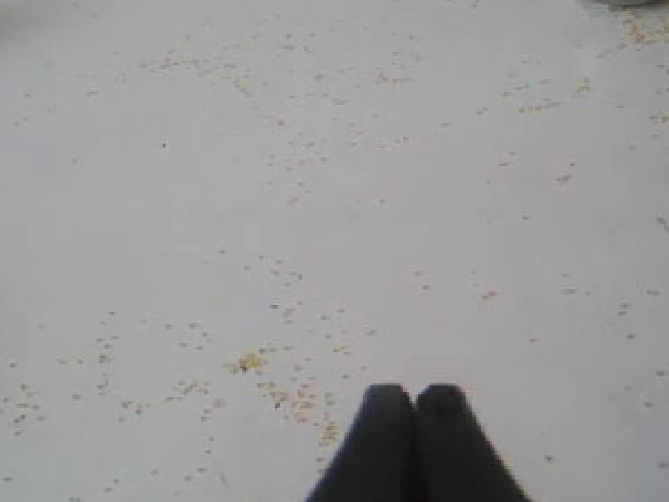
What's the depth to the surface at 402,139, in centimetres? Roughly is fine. 38 cm
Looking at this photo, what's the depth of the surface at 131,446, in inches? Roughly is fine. 12 in
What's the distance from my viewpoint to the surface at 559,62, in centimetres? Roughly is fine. 38 cm
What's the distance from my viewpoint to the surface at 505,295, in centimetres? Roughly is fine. 30 cm
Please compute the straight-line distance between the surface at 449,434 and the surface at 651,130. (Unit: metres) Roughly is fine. 0.27 m
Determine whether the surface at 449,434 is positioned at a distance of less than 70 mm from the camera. no
